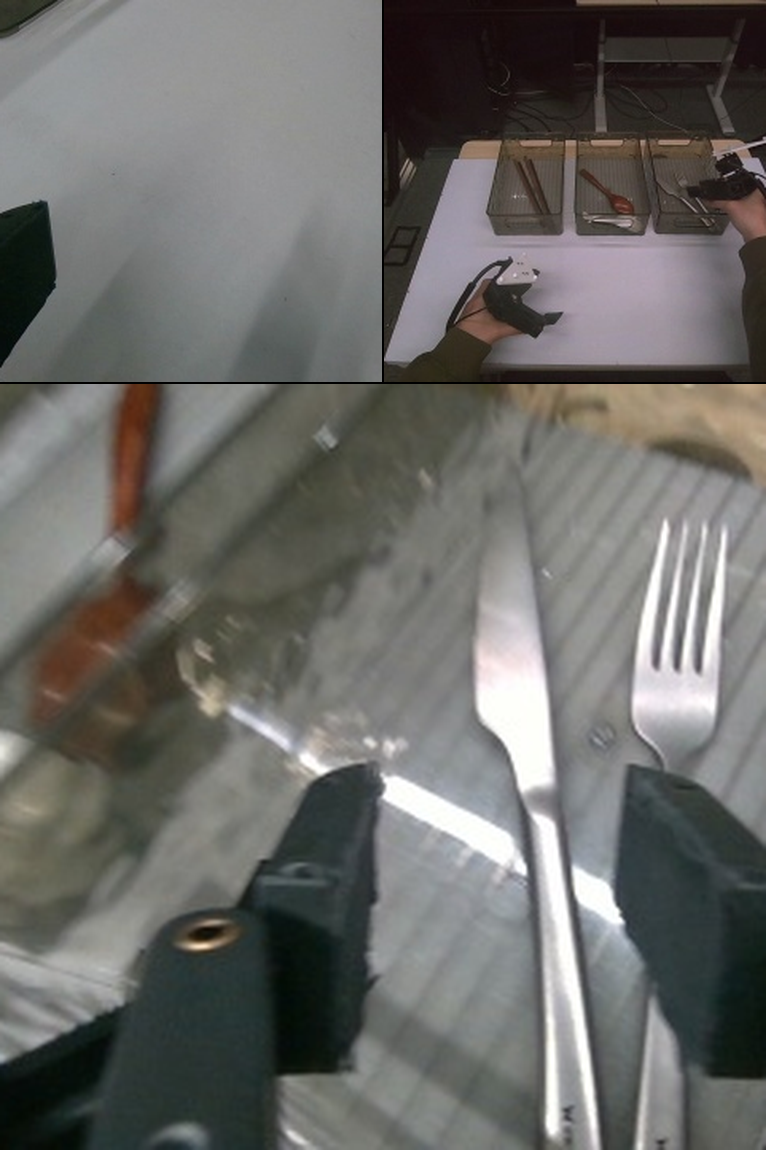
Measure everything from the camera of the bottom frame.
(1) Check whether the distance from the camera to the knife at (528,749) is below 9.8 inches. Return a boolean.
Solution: True
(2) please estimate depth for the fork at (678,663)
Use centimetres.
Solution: 20 centimetres.
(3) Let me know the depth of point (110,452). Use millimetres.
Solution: 282 millimetres.
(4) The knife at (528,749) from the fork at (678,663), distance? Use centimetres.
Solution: 5 centimetres.
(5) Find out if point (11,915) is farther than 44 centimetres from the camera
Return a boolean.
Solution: False
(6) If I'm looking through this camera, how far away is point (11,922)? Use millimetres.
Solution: 185 millimetres.
